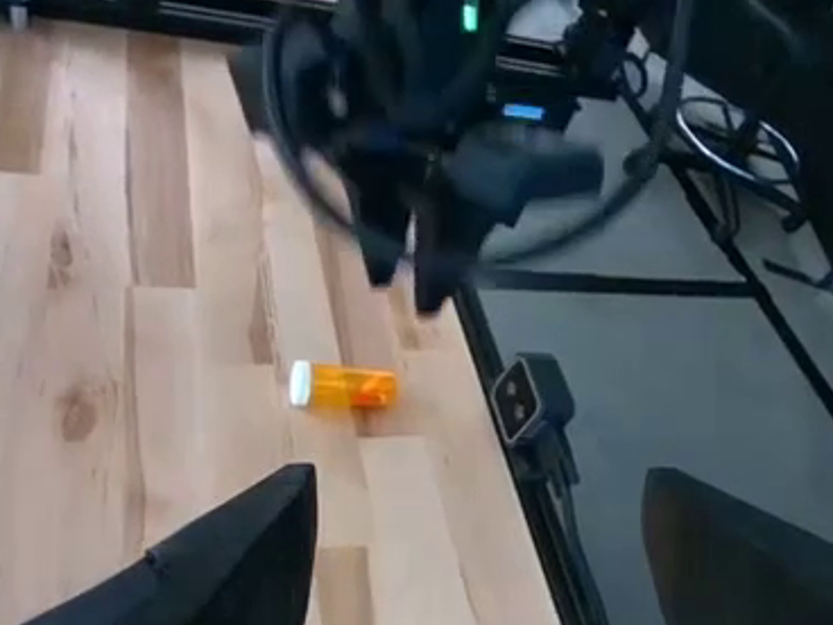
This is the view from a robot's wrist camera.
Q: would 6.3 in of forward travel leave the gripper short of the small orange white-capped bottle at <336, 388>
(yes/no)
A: Yes.
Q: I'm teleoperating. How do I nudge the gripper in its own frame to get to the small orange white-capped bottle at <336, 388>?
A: 6.7 cm to the left / 10.4 cm down / 32.0 cm forward.
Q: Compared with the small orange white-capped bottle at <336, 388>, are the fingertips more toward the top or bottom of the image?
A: Bottom.
